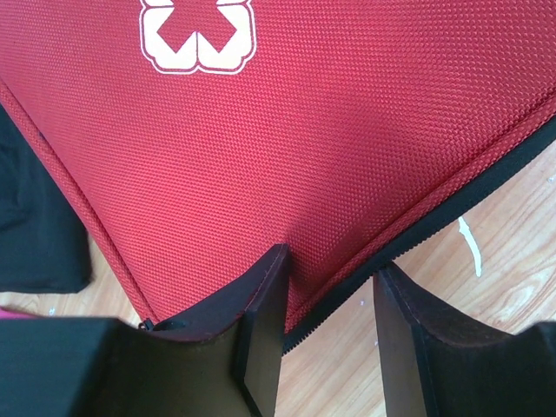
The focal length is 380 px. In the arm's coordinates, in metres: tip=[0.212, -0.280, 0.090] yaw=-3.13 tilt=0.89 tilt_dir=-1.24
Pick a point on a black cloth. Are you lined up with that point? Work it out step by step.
Black cloth: at (23, 247)
Spot straight below the gripper: (331, 258)
Offset right in the picture ≈ -0.306 m
Offset up in the picture ≈ -0.023 m (measured parallel to the ground, though from here the point appears above the landing spot)
Picture right, in the arm's axes = (cos(yaw), sin(yaw)) = (cos(-3.13), sin(-3.13)) = (-1.000, -0.012)
Picture up, in the arm's axes = (-sin(yaw), cos(yaw)) = (0.012, -1.000)
Move = offset right · picture right + offset up · picture up = -0.306 · (-1.000, -0.012) + (-0.023) · (0.012, -1.000) = (0.306, 0.027) m
New position = tip + move = (0.212, -0.280) + (0.306, 0.027) = (0.518, -0.253) m
Length of the move = √(0.306² + 0.027²) = 0.307 m
Lined up (within 0.02 m)? 0.307 ≥ 0.02, so no
